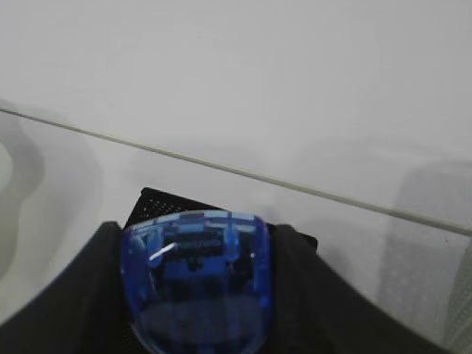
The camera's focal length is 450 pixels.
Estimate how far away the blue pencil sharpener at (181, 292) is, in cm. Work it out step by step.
Physical size ≈ 3.4 cm
Endpoints: (126, 296), (271, 287)
Size in the image = sqrt((271 - 126)^2 + (296 - 287)^2) = 145 px
Depth = focal length * physical size / size in the image = 450 * 3.4 / 145 = 10.6 cm
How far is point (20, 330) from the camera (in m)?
0.072
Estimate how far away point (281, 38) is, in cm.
40.1
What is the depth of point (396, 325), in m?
0.073
